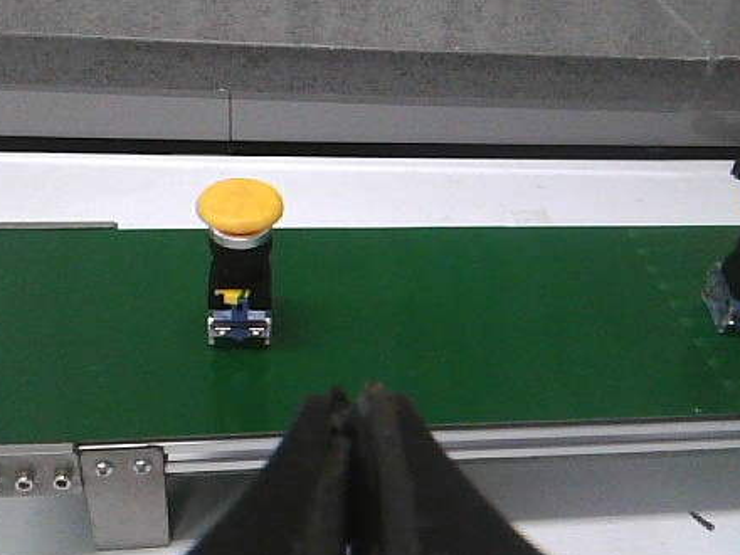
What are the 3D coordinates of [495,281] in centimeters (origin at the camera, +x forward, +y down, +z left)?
(44.8, 0.2, -6.8)

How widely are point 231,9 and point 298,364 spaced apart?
36.2cm

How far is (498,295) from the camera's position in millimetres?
439

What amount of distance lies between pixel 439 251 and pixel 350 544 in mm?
362

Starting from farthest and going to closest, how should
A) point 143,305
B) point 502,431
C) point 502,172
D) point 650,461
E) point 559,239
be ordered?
point 502,172 > point 559,239 > point 650,461 > point 143,305 > point 502,431

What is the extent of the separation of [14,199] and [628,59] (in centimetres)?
46.6

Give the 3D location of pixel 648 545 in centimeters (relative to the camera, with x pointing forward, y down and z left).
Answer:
(40.9, 13.0, -13.5)

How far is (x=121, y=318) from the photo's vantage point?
400 mm

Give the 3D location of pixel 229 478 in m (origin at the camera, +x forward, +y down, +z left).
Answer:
(0.413, 0.100, 0.070)

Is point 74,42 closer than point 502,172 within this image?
Yes

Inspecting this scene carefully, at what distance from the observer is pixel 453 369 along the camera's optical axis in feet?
1.291

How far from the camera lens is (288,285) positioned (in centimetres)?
43.2

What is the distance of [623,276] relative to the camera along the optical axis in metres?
0.461

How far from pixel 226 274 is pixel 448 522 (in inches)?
11.57

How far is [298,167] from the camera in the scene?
0.648 m

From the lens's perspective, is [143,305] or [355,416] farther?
[143,305]

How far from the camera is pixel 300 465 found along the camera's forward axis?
0.312 feet

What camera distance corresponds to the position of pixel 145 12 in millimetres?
617

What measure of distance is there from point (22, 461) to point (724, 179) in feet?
1.916

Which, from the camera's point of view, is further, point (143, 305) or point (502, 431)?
point (143, 305)

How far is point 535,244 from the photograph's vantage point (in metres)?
0.478

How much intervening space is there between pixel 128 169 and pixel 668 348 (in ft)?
1.342

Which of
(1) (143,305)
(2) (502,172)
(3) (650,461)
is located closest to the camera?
(1) (143,305)
